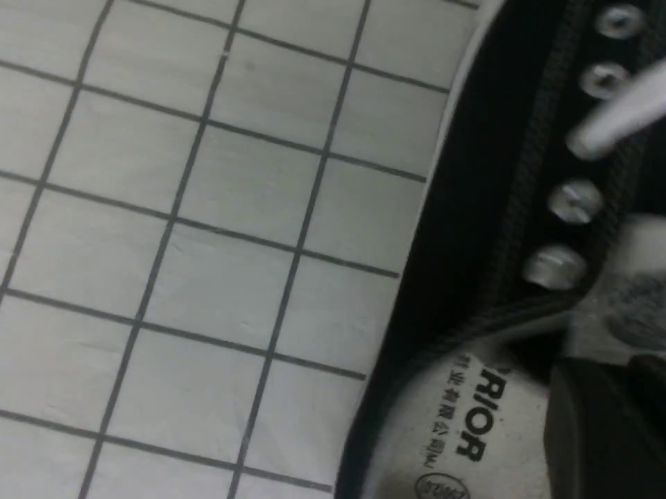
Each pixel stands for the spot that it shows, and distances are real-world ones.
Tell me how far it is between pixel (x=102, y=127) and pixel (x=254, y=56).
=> Roughly 6.5 centimeters.
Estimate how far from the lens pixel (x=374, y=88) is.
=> Roughly 25.5 centimeters from the viewpoint.
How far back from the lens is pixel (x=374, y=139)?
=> 25.0 centimeters or so.
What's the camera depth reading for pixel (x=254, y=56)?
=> I'd say 25.5 centimeters.
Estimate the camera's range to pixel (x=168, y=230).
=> Roughly 23.8 centimeters.
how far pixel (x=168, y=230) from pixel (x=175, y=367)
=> 5.1 centimeters
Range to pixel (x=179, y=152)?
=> 24.5 centimeters from the camera.
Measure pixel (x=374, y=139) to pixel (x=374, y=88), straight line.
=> Roughly 2.2 centimeters.
